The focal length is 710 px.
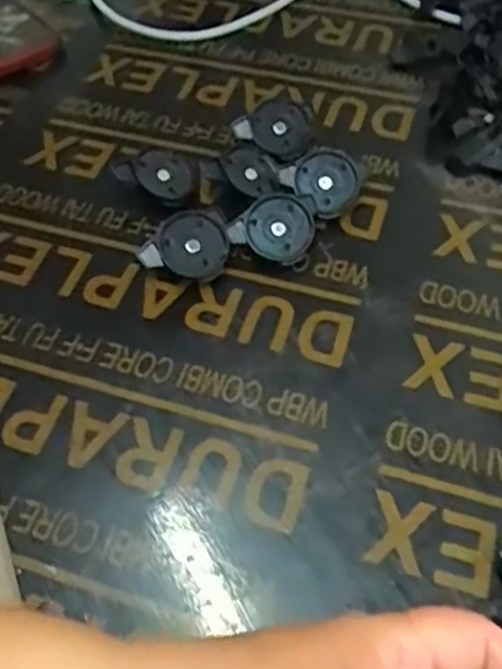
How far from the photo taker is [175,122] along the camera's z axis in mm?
531

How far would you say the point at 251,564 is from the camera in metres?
0.35

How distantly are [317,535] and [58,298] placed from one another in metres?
0.21

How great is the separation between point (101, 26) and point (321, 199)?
11.86 inches

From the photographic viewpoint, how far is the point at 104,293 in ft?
1.45

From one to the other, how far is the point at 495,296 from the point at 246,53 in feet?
0.96

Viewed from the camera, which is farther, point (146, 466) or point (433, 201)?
point (433, 201)

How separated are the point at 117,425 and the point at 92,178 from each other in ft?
0.63

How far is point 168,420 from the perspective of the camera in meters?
0.40

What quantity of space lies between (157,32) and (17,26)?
41.2 centimetres

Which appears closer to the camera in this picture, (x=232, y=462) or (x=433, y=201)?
(x=232, y=462)

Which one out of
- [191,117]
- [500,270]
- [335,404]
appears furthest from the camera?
[191,117]

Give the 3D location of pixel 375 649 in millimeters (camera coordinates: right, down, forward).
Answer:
(40, 100, 237)

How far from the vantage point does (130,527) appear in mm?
364

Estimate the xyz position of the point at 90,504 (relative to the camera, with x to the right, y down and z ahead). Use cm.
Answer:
(-8.2, 8.6, 37.3)

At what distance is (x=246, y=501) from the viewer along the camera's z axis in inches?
14.49

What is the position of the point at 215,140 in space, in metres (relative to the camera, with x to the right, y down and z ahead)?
(-0.026, -0.143, 0.511)

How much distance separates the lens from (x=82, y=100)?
0.54 meters

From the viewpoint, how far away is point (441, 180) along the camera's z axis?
482 millimetres

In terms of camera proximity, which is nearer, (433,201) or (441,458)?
(441,458)

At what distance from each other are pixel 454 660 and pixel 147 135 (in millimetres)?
406

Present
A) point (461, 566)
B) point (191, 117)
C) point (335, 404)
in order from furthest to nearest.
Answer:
point (191, 117) → point (335, 404) → point (461, 566)

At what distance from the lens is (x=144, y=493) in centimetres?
37.4
